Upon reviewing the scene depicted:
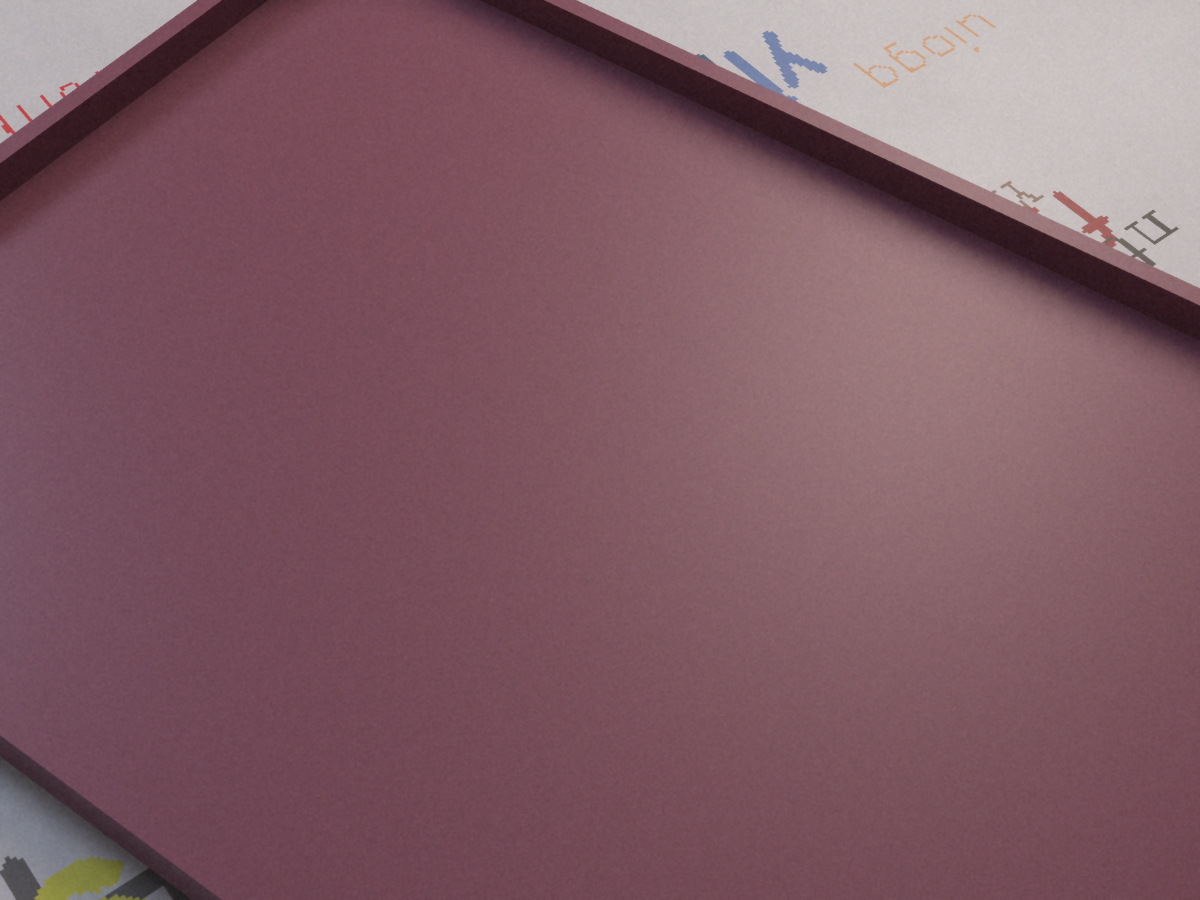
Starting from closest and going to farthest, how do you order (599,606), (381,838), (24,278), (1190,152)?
(381,838) < (599,606) < (24,278) < (1190,152)

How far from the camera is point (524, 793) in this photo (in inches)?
9.22

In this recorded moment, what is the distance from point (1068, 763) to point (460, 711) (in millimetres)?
86

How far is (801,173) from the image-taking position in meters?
0.312

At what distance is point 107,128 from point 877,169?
0.142 metres

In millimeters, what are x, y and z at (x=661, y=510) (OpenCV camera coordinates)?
(10, 9, 264)

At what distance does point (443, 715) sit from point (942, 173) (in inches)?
5.32

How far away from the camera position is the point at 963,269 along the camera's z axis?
0.977 feet

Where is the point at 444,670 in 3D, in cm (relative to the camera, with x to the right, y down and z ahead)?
(-2.3, 3.2, 24.6)

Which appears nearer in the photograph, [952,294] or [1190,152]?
[952,294]

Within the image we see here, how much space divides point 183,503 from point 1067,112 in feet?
0.604

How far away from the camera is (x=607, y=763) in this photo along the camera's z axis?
237mm

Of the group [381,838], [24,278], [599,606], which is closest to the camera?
[381,838]

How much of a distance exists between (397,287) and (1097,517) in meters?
0.122

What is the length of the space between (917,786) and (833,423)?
6.5 cm

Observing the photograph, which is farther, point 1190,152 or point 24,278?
point 1190,152

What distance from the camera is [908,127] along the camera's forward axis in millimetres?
325

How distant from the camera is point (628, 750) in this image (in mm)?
239

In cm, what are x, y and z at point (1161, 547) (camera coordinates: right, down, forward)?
(8.7, 1.5, 26.2)

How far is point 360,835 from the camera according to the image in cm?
23.0

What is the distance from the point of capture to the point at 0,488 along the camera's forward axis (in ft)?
0.865

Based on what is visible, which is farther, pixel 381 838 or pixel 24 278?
pixel 24 278

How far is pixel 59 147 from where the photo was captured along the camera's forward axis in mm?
308
